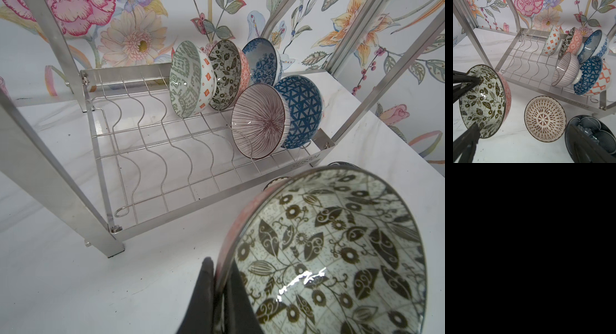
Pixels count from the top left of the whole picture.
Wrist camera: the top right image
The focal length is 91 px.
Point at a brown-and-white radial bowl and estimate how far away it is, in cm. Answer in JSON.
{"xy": [545, 118], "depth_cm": 29.2}
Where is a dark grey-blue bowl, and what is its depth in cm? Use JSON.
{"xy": [596, 131], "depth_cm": 24.2}
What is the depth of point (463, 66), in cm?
48.0
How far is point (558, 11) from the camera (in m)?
0.417
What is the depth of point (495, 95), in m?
0.204
